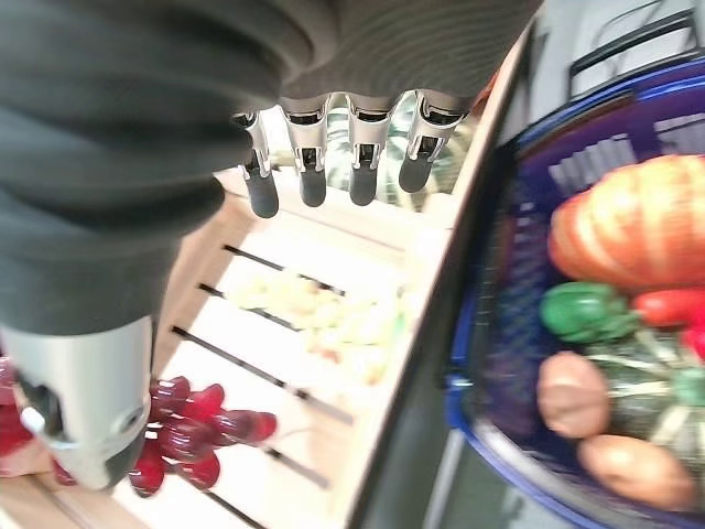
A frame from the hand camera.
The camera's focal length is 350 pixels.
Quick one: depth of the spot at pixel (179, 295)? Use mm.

537 millimeters.

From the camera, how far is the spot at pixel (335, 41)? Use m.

0.059 meters, roughly.

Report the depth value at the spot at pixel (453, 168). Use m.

It's about 0.428 meters away.

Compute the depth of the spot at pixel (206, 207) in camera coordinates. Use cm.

About 6.6 centimeters from the camera.

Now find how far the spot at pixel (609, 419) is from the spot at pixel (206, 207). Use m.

About 0.526 meters apart.

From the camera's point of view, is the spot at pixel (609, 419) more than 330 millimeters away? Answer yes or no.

yes

